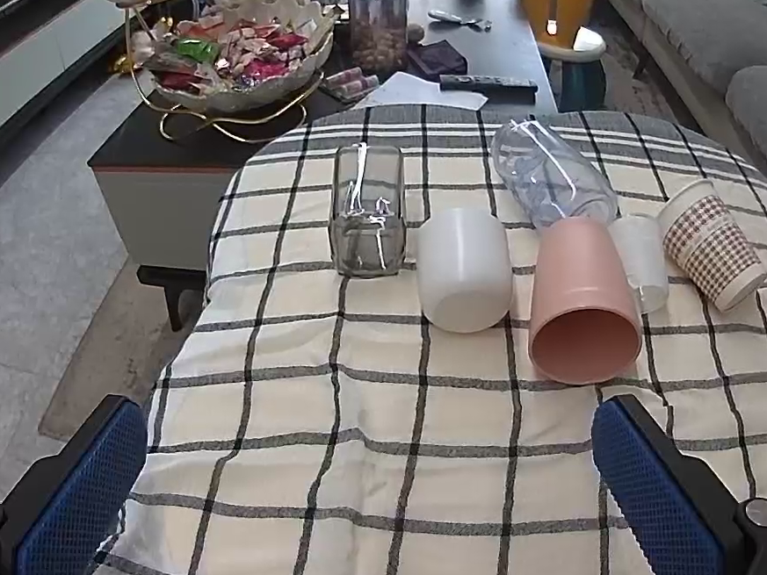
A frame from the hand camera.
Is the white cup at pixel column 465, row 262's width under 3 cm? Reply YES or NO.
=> NO
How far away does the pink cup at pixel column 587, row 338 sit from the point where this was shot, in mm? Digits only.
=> 338
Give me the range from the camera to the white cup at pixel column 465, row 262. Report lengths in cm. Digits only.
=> 35
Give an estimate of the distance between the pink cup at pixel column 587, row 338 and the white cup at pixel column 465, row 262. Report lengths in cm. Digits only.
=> 10
